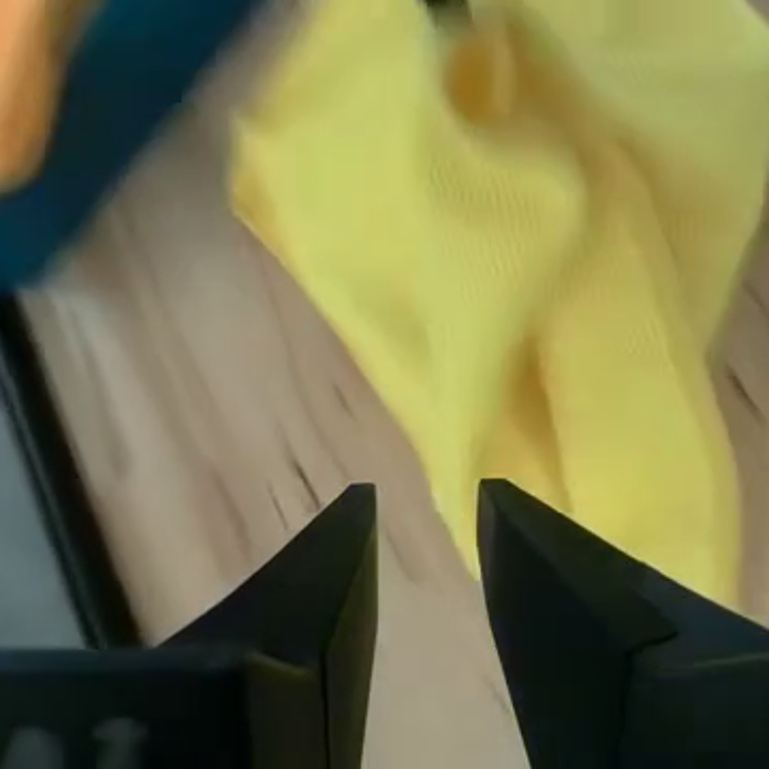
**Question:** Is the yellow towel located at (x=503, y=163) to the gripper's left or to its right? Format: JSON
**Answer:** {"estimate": "right"}

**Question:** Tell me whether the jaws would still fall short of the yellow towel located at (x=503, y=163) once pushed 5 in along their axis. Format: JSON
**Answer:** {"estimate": false}

